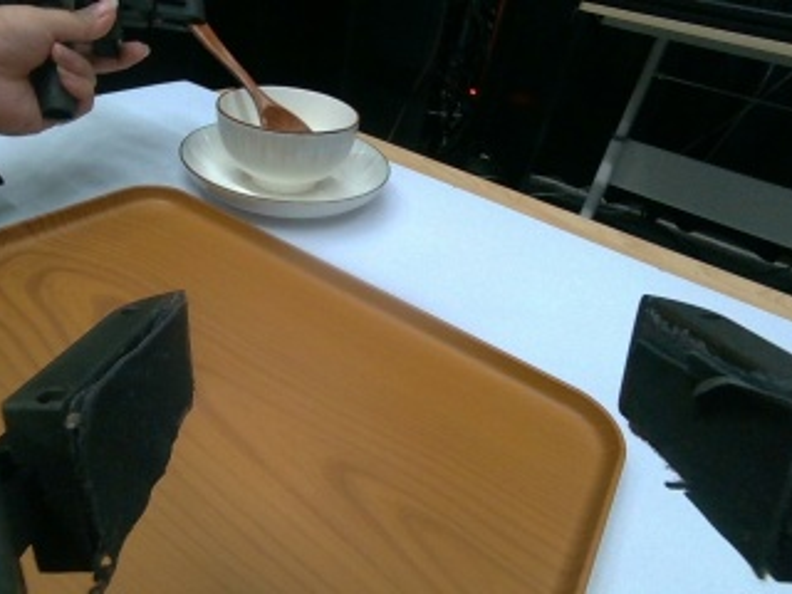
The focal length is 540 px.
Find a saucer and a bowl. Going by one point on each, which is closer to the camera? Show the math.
Saucer: pixel (352, 186), depth ≈ 46.6 cm
Bowl: pixel (285, 159), depth ≈ 40.8 cm
Depths: 40.8 < 46.6
Closer to the camera: bowl
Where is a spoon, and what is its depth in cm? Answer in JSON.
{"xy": [271, 110], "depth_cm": 46.1}
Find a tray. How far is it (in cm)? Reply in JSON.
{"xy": [394, 464], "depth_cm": 25.2}
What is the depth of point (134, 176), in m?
0.46
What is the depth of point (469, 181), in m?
0.57
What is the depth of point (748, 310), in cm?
42.2
